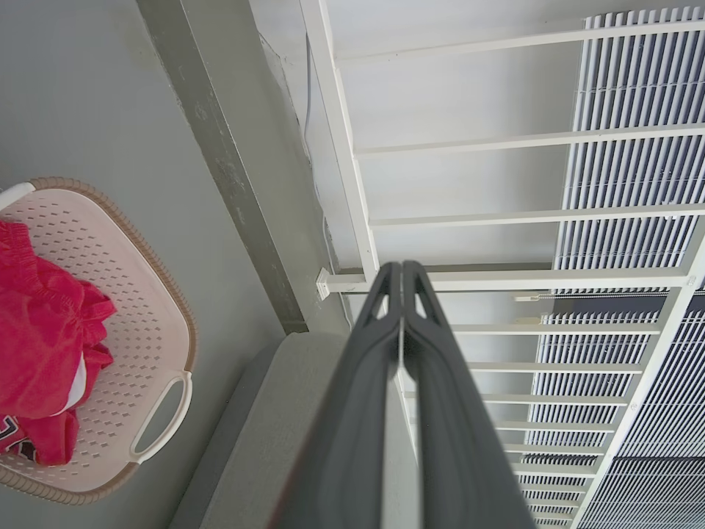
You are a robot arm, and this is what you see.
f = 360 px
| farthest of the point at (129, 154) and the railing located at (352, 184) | the railing located at (352, 184) |
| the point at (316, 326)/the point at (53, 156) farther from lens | the point at (316, 326) |
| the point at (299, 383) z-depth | 67.0 centimeters |
